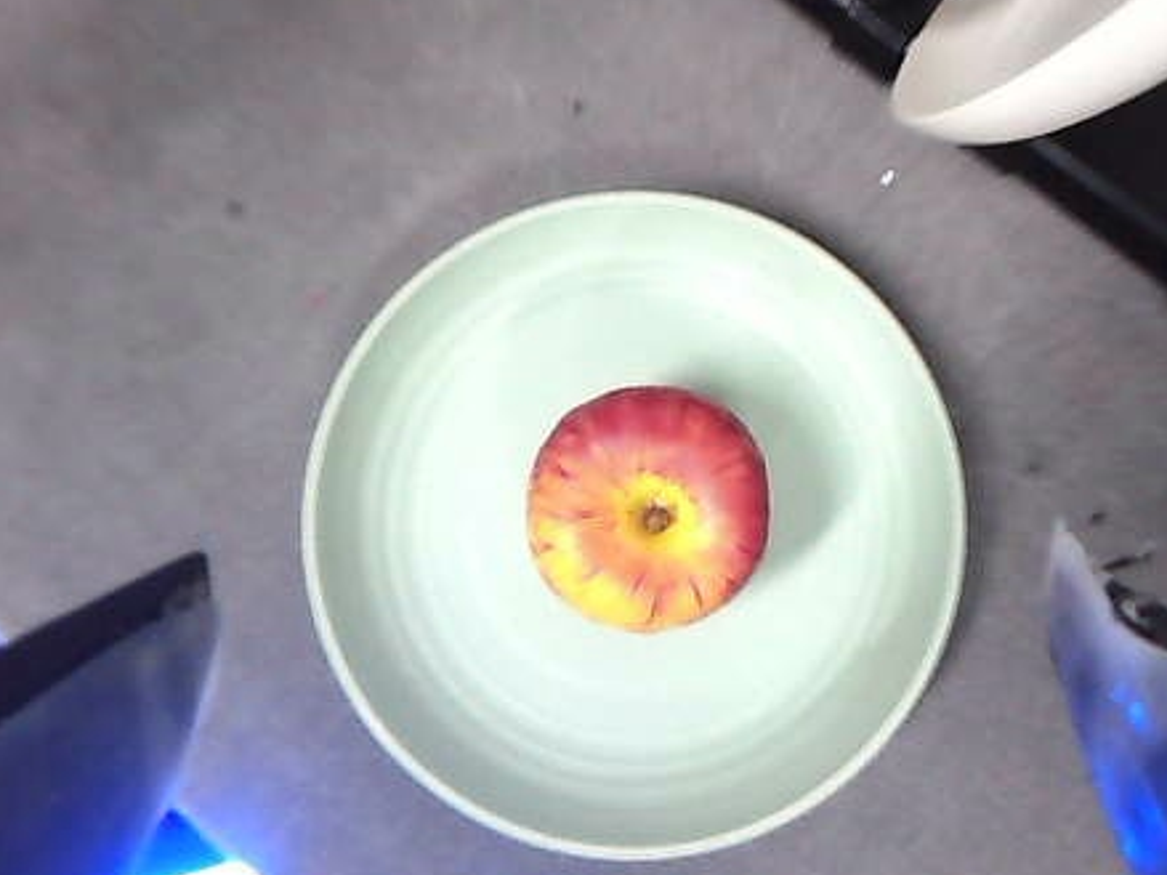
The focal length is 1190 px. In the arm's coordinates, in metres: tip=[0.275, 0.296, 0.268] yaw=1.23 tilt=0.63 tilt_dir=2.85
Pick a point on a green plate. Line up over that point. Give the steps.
Green plate: pixel (442, 605)
Spot straight below the gripper: (659, 636)
Offset right in the picture ≈ -0.069 m
Offset up in the picture ≈ 0.009 m
Picture right, in the arm's axes = (cos(yaw), sin(yaw)) = (cos(1.23), sin(1.23)) = (0.334, 0.942)
Picture up, in the arm's axes = (-sin(yaw), cos(yaw)) = (-0.942, 0.334)
Move = offset right · picture right + offset up · picture up = -0.069 · (0.334, 0.942) + 0.009 · (-0.942, 0.334) = (-0.032, -0.062) m
Target = tip + move = (0.275, 0.296) + (-0.032, -0.062) = (0.243, 0.234) m
Length of the move = √((-0.032)² + (-0.062)²) = 0.070 m
Lined up before moving (within 0.02 m)? 0.070 ≥ 0.02, so no
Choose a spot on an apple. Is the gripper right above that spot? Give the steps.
Apple: pixel (649, 506)
Spot straight below the gripper: (659, 636)
Offset right in the picture ≈ -0.003 m
Offset up in the picture ≈ 0.034 m
Picture right, in the arm's axes = (cos(yaw), sin(yaw)) = (cos(1.23), sin(1.23)) = (0.334, 0.942)
Picture up, in the arm's axes = (-sin(yaw), cos(yaw)) = (-0.942, 0.334)
Move = offset right · picture right + offset up · picture up = -0.003 · (0.334, 0.942) + 0.034 · (-0.942, 0.334) = (-0.033, 0.009) m
Target = tip + move = (0.275, 0.296) + (-0.033, 0.009) = (0.242, 0.305) m
Length of the move = √((-0.033)² + 0.009²) = 0.034 m
Lined up (within 0.02 m)? 0.034 ≥ 0.02, so no
